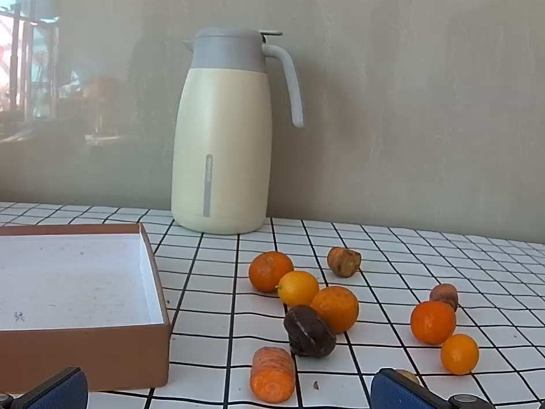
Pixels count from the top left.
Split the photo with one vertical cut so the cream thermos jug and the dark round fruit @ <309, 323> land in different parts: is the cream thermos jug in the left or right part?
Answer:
left
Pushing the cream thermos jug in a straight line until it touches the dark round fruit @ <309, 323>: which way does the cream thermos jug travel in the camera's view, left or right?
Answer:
right
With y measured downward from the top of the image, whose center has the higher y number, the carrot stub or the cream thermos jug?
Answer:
the carrot stub
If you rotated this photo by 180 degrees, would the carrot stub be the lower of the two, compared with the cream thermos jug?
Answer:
no
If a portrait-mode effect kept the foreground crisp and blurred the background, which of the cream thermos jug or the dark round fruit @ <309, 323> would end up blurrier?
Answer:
the cream thermos jug
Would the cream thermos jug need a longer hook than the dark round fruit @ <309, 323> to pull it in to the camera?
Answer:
yes
